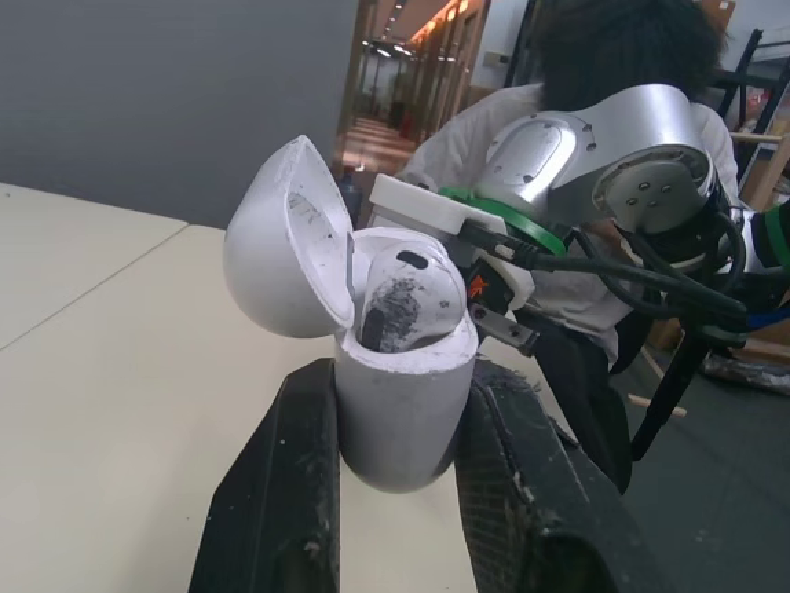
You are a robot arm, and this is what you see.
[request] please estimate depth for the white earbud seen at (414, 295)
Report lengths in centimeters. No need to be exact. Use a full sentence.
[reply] The distance between the lens and the white earbud seen at (414, 295) is 7 cm.
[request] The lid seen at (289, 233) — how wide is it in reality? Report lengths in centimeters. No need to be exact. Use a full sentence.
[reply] A gripper closing on the lid seen at (289, 233) needs an opening of about 2 cm.
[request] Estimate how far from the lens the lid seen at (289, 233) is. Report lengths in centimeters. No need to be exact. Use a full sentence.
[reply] The lid seen at (289, 233) has a depth from the camera of 7 cm.
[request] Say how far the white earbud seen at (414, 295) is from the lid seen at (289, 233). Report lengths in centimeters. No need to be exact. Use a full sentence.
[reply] The distance separating the white earbud seen at (414, 295) and the lid seen at (289, 233) is roughly 2 cm.
